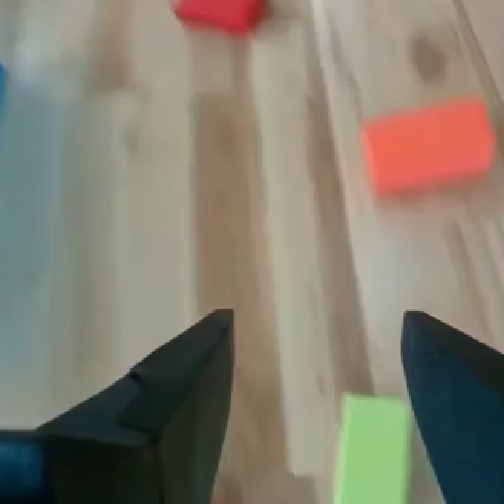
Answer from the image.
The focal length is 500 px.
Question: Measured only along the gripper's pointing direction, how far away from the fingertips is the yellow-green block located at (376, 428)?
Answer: 8.0 centimeters.

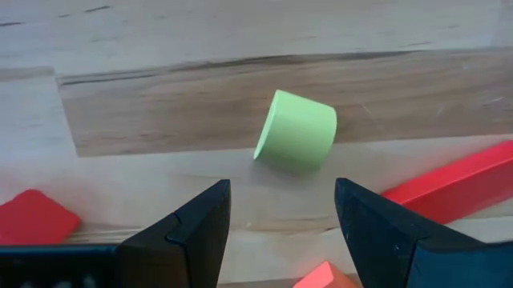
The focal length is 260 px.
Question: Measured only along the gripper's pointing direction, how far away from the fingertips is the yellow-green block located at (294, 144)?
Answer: 1.5 centimeters.

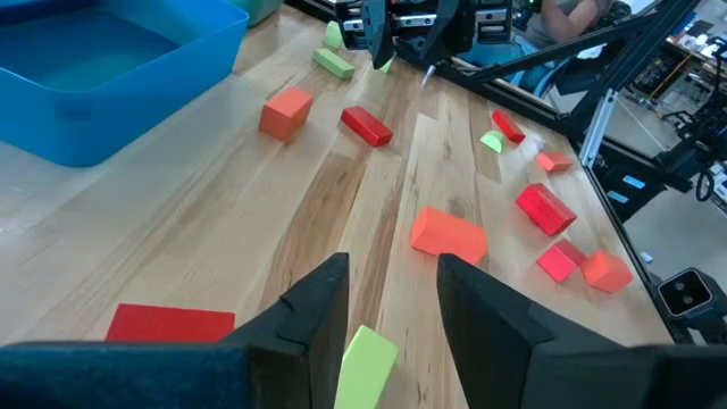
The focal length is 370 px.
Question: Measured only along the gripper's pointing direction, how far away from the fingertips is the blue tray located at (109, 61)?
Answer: 29.0 centimeters.

